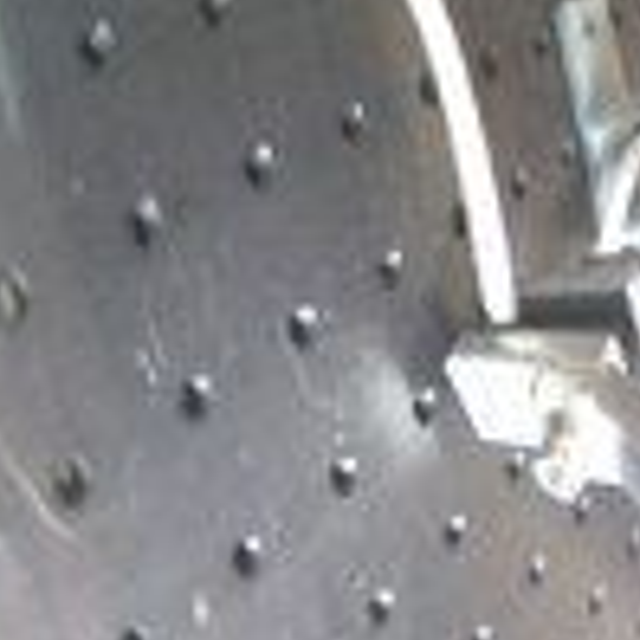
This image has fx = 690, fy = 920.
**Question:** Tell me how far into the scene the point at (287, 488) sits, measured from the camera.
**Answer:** 0.129 m.

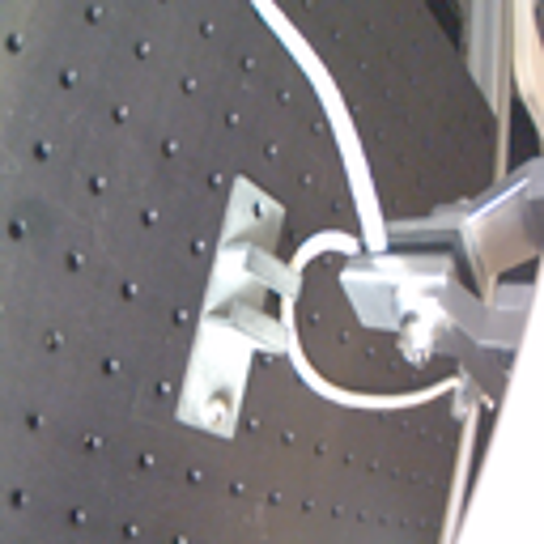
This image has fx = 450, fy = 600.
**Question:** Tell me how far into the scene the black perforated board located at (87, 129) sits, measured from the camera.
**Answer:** 0.168 m.

